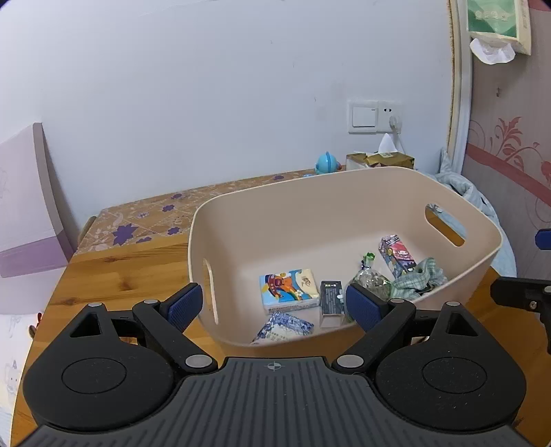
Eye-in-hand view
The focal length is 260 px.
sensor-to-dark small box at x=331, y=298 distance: 27.1 cm
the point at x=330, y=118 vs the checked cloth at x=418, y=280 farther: the point at x=330, y=118
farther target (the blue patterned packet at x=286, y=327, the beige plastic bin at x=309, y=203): the beige plastic bin
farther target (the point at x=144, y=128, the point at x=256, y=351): the point at x=144, y=128
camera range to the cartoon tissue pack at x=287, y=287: 29.4 cm
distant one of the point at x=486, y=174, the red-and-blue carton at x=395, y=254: the point at x=486, y=174
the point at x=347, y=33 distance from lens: 47.3 cm
